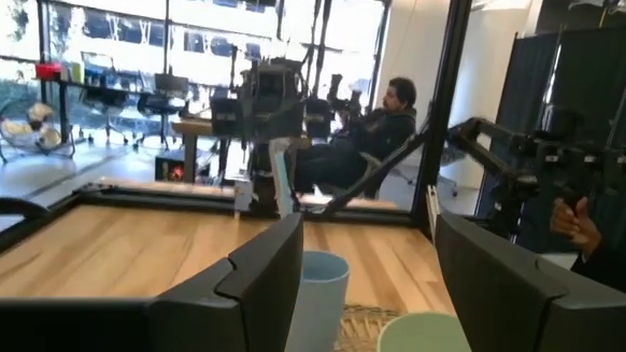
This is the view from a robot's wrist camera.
- What's the approach distance from the fingertips to the cup @ (314, 327), in mm? Digits only.
= 184
- Lateral shift needed to align the end effector with the cup @ (314, 327), in mm? Digits only. Use signs: + is right.
= -37
- wrist camera: gripper needs up or down to point at the cup @ (314, 327)?
= down
